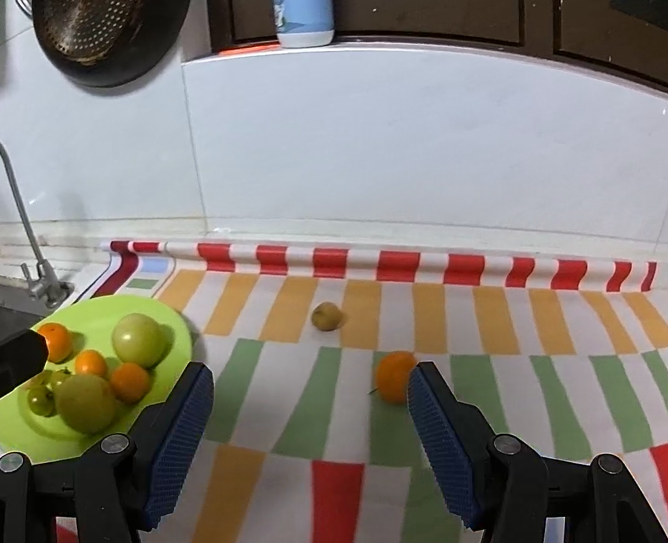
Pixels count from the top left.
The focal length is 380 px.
depth of point x=267, y=63
Tell me briefly.
Answer:
Estimated at 334 mm.
Which of point x=110, y=79 and point x=82, y=203 is the camera farther from? Tell me briefly.
Answer:
Point x=82, y=203 is the more distant one.
Between point x=161, y=392 and point x=284, y=80, how far is it? Tell me briefly.
Answer:
About 308 mm apart.
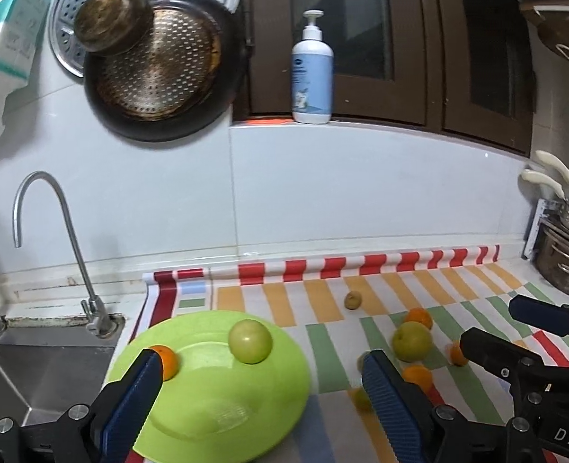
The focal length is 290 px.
depth of point x=313, y=374
Tell me briefly.
Answer:
Estimated at 293 mm.
Which of point x=306, y=46 and point x=472, y=103 is the camera farther from? Tell me briefly.
Answer:
Point x=472, y=103 is the more distant one.
Between point x=308, y=126 and point x=472, y=103, how far is it? Tell me briefly.
Answer:
About 407 mm apart.
